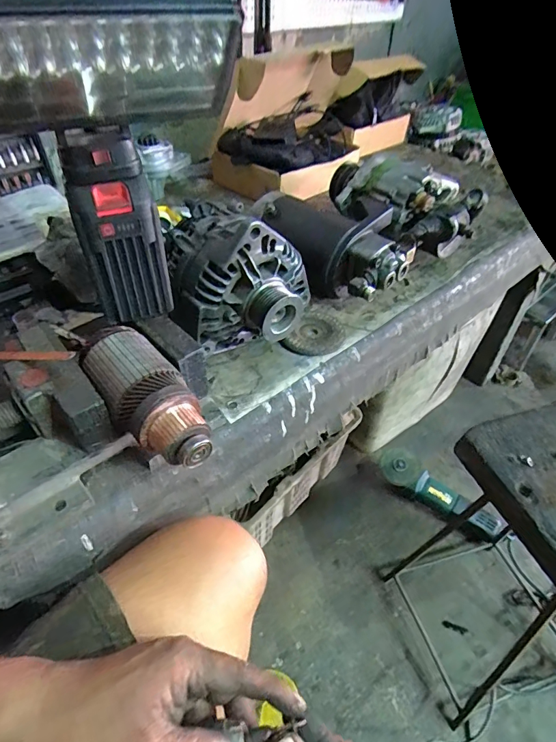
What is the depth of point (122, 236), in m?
0.400
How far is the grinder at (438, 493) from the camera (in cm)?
102.2
